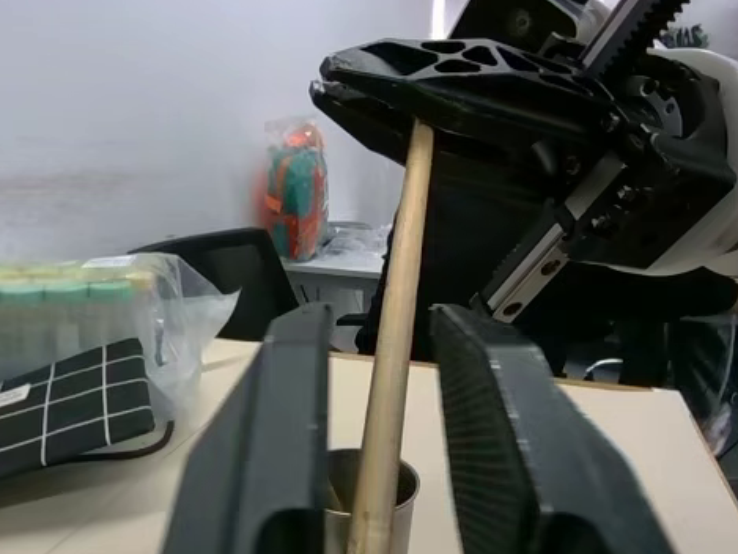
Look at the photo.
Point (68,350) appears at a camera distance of 52.2cm.
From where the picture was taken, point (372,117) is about 14.0cm away.
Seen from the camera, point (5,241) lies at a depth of 74.2cm.
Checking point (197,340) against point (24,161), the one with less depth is point (197,340).
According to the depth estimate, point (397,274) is 10.8cm from the camera.
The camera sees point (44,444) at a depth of 38.6cm.
